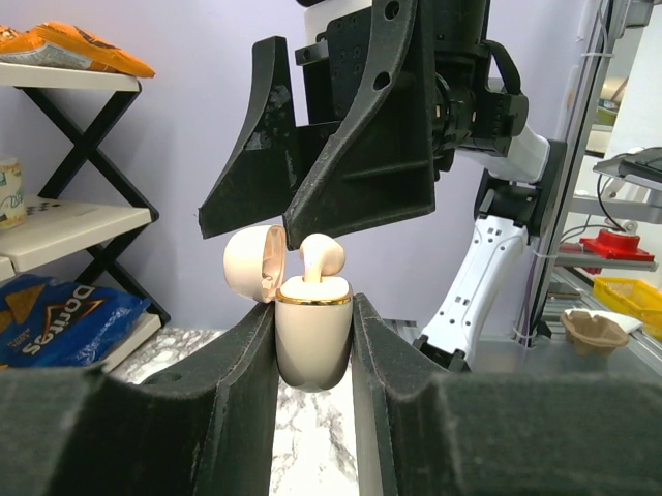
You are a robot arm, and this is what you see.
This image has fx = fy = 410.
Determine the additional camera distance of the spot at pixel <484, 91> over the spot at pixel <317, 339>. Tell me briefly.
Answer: Around 198 millimeters, I think.
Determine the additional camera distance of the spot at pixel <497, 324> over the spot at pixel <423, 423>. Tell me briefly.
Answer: Around 765 millimeters, I think.
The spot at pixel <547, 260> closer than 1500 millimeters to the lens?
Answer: Yes.
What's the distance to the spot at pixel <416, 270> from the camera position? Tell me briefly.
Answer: About 775 millimeters.
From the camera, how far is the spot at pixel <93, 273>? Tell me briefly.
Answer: It's about 746 millimeters away.
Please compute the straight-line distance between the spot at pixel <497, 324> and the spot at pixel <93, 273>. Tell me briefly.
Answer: Roughly 777 millimeters in a straight line.
